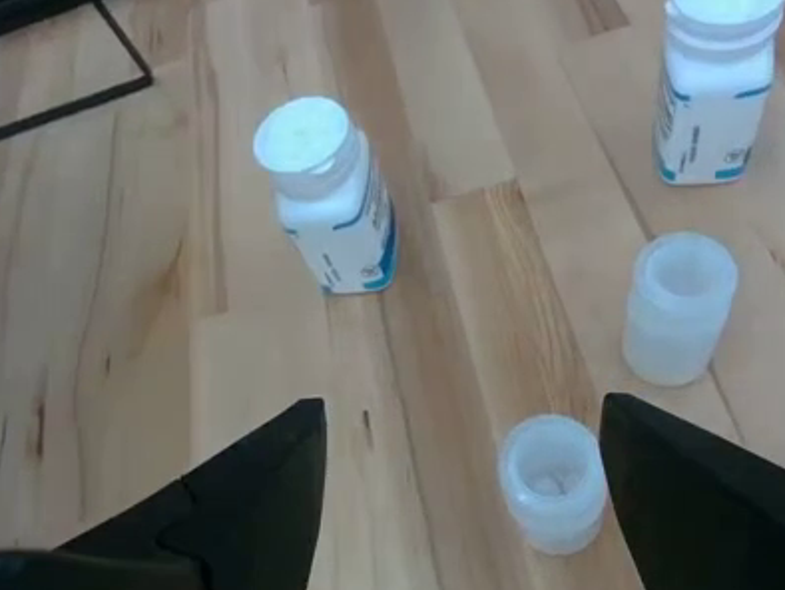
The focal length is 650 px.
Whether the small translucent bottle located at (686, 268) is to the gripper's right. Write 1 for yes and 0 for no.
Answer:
1
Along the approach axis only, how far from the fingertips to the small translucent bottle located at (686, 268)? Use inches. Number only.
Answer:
4.2
